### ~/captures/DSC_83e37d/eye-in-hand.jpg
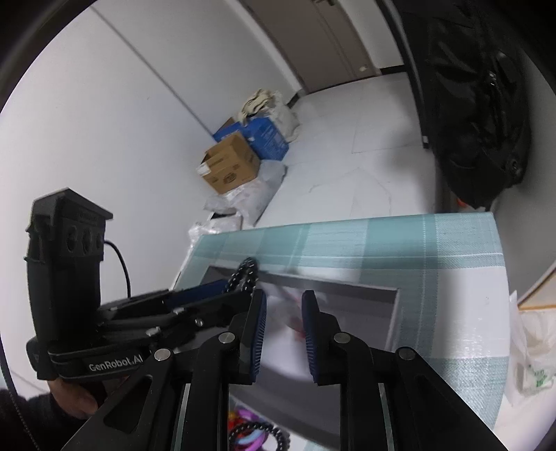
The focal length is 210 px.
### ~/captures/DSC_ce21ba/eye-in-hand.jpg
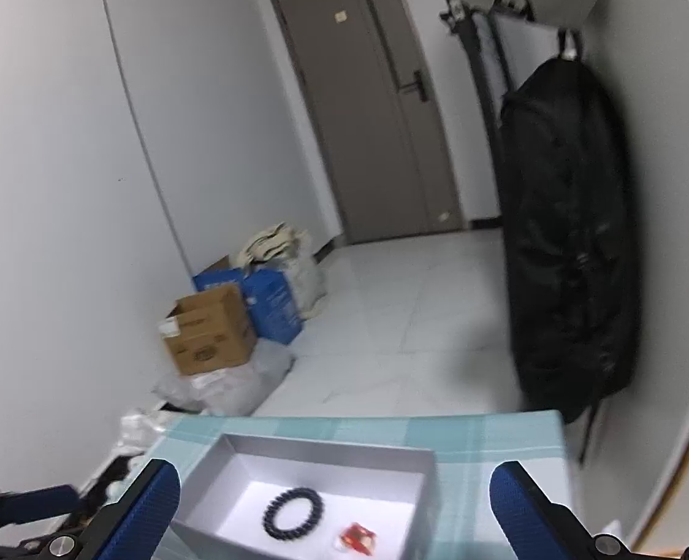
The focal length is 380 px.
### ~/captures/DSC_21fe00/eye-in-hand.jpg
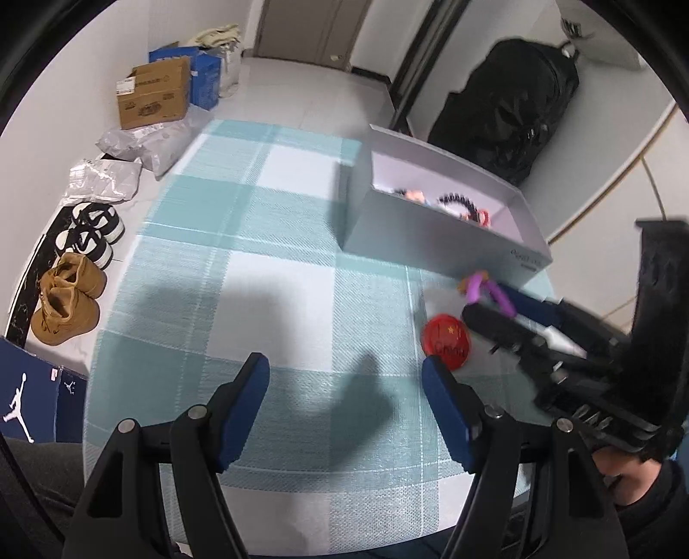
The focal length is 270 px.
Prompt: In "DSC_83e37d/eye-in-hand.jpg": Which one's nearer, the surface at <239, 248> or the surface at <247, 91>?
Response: The surface at <239, 248>

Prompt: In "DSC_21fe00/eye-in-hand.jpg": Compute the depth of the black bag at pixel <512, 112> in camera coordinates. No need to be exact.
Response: 13 inches

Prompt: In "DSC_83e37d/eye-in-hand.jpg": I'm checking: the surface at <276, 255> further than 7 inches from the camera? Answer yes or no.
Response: Yes

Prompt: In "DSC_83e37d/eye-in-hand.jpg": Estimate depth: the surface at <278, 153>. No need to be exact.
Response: 50 inches

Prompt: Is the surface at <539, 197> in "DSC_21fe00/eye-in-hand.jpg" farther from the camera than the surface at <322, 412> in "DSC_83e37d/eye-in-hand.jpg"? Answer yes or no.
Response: Yes

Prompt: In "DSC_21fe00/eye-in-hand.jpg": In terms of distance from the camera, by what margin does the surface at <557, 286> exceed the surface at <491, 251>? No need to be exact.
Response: 14 inches

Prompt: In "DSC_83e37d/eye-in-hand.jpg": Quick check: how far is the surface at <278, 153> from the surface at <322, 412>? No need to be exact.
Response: 53 inches

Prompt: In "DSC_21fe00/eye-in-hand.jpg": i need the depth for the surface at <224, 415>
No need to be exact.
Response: 3 inches

